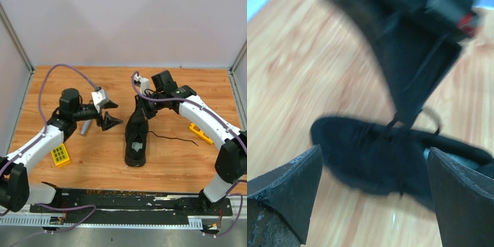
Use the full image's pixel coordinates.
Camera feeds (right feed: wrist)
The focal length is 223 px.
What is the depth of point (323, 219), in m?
0.330
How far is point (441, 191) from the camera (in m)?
0.118
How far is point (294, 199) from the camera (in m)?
0.098
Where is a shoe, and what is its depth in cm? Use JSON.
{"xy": [360, 154], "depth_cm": 30.7}
